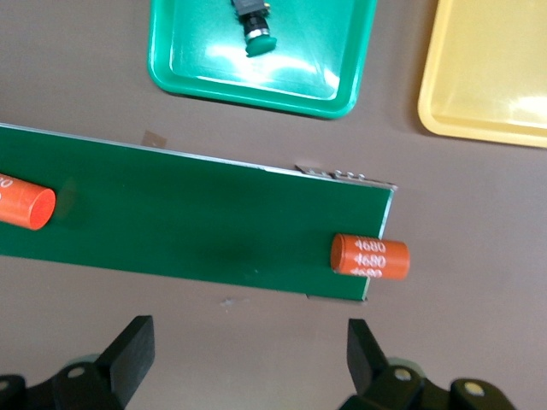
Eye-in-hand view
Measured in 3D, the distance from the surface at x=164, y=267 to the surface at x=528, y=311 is 0.57 meters.
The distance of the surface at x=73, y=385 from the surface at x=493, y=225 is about 0.55 meters.
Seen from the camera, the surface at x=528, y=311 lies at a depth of 0.53 meters.
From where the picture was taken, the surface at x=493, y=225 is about 0.49 meters away.
